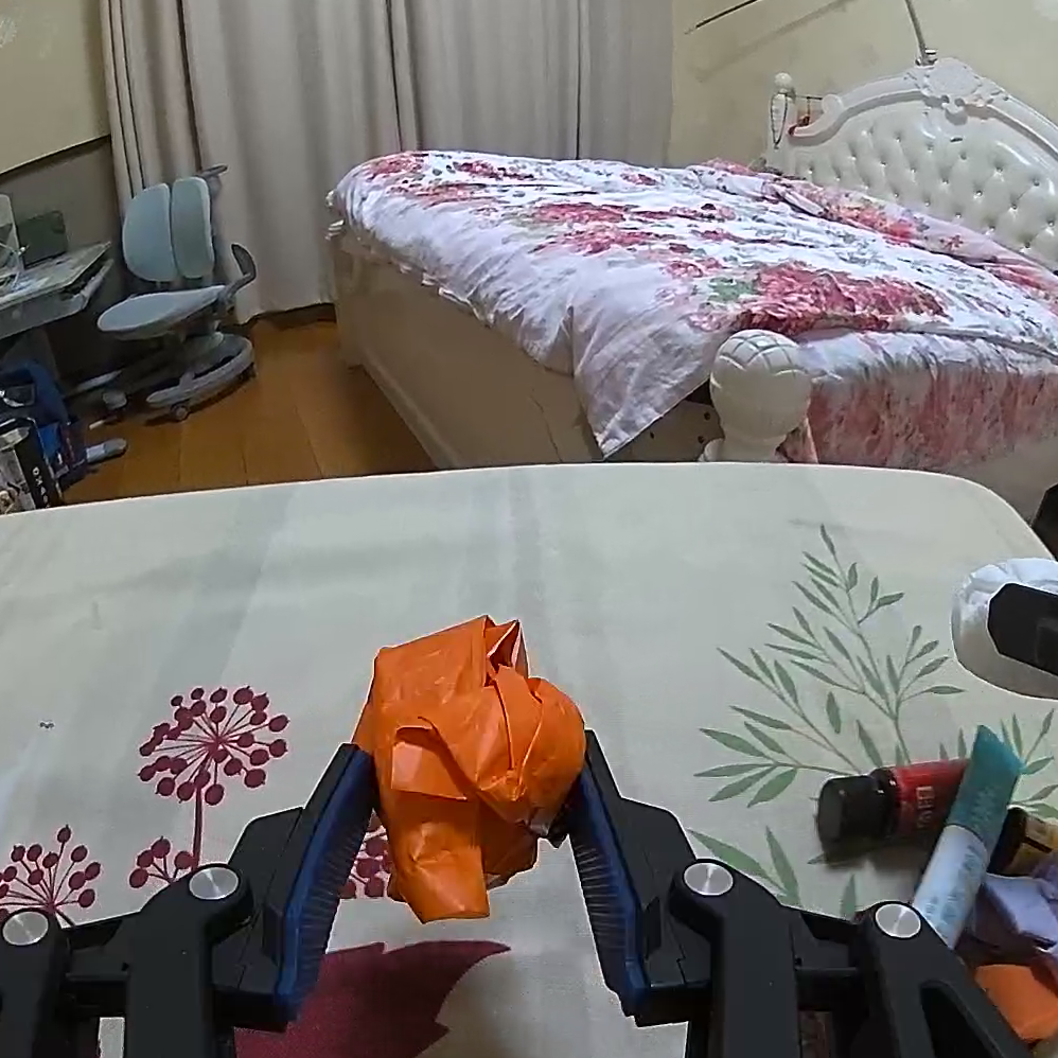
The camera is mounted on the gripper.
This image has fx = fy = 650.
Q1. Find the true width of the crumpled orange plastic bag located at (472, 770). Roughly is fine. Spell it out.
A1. Three centimetres

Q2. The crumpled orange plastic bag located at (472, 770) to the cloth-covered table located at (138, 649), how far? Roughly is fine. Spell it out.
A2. Twenty-one centimetres

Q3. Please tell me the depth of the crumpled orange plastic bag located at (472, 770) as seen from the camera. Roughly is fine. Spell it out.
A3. Nine centimetres

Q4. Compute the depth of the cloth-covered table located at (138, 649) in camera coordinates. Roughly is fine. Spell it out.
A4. Twenty-five centimetres

